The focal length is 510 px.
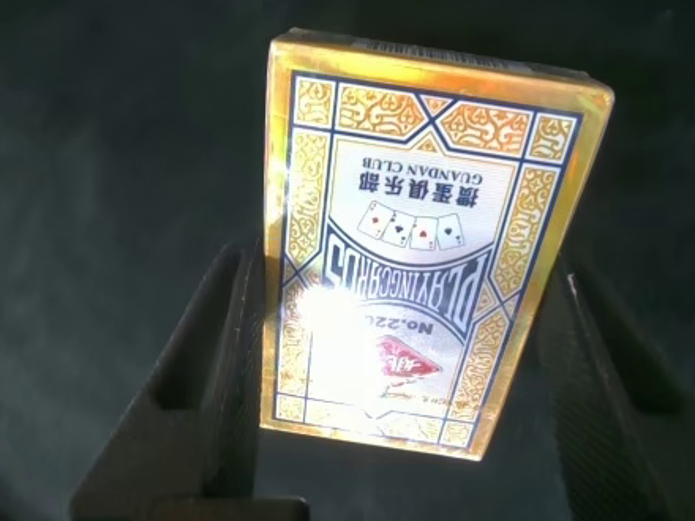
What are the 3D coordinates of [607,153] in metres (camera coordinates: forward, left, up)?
(0.127, -0.065, 0.027)

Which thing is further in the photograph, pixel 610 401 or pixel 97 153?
pixel 97 153

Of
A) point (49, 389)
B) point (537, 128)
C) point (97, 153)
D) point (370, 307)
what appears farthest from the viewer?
point (49, 389)

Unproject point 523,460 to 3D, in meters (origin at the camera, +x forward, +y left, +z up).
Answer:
(0.181, -0.064, -0.072)

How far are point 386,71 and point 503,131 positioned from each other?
26 mm

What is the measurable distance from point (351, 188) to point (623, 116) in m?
0.069

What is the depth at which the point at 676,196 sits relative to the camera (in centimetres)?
12.8

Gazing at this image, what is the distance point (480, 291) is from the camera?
0.118 metres

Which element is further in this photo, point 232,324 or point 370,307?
point 370,307

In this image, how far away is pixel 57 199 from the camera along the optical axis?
0.167 meters

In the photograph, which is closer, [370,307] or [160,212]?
[370,307]

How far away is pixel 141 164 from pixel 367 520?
17.6cm

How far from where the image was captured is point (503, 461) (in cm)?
18.4

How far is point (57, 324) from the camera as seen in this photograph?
0.198 metres

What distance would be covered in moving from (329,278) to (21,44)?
10.8cm

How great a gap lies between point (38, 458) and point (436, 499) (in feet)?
0.632

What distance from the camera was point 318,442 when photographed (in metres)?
0.206

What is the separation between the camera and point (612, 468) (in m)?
0.084

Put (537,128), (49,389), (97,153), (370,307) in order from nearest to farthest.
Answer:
(537,128)
(370,307)
(97,153)
(49,389)

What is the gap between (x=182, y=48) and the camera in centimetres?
13.4

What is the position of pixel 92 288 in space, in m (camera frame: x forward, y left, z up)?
(0.184, 0.091, -0.010)

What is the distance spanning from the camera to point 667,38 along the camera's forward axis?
112 mm

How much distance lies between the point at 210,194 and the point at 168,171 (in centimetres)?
1.4
